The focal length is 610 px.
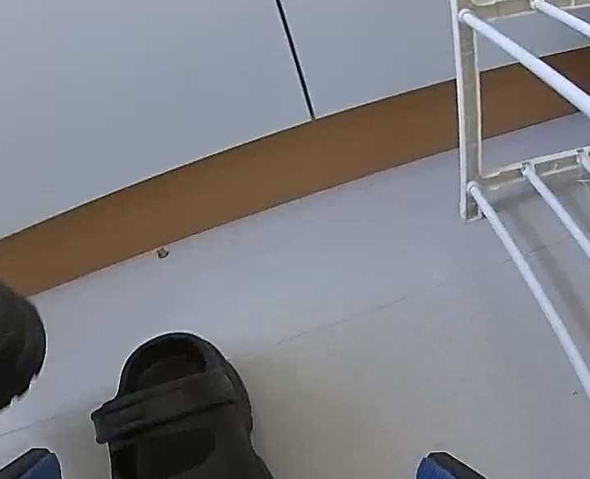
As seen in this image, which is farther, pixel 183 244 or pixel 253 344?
pixel 183 244

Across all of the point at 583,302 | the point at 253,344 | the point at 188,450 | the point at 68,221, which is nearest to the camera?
the point at 188,450

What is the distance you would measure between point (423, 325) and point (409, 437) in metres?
0.114

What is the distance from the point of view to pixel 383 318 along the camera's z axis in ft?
1.680

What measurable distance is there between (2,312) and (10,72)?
0.996 feet

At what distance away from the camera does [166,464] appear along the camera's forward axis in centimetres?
33.7

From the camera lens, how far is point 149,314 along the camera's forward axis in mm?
602

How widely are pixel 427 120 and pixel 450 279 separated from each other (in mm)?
232

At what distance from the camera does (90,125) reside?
1.946 feet

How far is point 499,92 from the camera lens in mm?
684

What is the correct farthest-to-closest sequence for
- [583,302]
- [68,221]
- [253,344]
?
[68,221], [253,344], [583,302]

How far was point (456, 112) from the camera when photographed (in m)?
0.689

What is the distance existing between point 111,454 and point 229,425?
78mm

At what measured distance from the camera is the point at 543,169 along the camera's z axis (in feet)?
1.896

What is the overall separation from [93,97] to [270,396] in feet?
1.127

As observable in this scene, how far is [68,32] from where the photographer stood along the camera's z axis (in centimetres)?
53.8

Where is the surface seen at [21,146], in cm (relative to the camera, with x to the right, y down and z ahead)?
(-28.2, -10.4, 58.4)

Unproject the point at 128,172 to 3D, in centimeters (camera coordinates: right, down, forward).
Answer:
(-17.6, -7.4, 62.9)

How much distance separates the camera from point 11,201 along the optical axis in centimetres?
61.1

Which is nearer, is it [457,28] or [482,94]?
[457,28]

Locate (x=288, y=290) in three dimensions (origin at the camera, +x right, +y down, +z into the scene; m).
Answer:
(-0.006, 0.048, 0.576)

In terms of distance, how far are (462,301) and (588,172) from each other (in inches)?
7.96

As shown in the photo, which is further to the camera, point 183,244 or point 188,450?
point 183,244
